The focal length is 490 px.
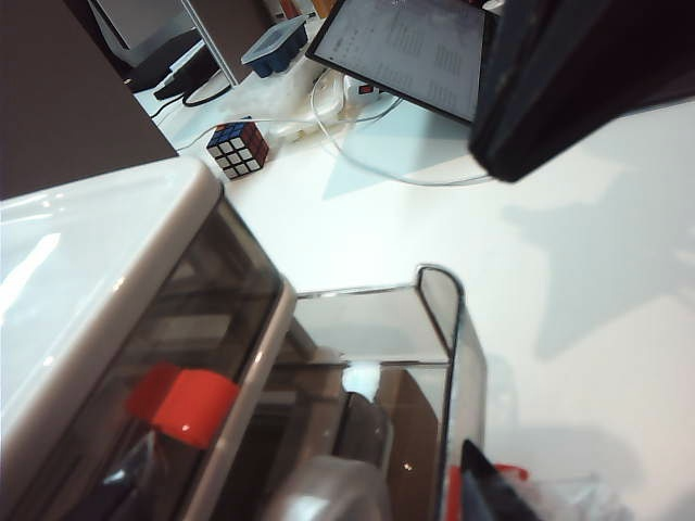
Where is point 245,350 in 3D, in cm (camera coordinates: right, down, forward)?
(-3.6, 2.9, 16.0)

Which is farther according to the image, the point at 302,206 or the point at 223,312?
the point at 302,206

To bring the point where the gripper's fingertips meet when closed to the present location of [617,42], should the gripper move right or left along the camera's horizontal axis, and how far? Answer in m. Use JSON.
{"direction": "right", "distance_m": 0.059}

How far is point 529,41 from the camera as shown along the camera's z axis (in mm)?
90

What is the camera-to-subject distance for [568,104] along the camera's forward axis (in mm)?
97

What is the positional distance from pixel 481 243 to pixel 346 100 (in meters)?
0.351

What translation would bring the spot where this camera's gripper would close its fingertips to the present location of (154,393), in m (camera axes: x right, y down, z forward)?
(-0.044, -0.003, 0.035)

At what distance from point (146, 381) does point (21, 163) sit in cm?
51.6

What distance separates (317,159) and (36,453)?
1.971ft

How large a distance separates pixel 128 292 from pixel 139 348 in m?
0.015

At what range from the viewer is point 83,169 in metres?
0.589

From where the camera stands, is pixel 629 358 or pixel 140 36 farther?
pixel 140 36

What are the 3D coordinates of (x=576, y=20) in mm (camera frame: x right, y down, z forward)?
(40, -44, 90)

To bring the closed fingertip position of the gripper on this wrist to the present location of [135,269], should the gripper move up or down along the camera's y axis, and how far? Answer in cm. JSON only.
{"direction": "up", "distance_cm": 3.6}

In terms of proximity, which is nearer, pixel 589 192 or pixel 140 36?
pixel 589 192

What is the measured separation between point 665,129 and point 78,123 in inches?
24.47

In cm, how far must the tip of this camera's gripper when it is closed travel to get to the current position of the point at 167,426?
5.2

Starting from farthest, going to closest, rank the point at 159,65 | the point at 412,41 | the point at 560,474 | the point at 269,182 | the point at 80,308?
the point at 159,65
the point at 269,182
the point at 412,41
the point at 560,474
the point at 80,308

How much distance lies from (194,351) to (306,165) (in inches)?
21.83

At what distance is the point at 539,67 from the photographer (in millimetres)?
92

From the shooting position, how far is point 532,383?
32.4 centimetres

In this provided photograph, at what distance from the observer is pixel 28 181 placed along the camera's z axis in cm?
53.0

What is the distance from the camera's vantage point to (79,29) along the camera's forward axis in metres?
0.593

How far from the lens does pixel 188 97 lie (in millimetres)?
1059

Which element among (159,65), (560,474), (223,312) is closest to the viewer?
(223,312)

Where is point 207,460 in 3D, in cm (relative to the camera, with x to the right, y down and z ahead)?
(-4.0, 5.4, 13.5)

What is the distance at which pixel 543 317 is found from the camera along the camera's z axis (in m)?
0.355
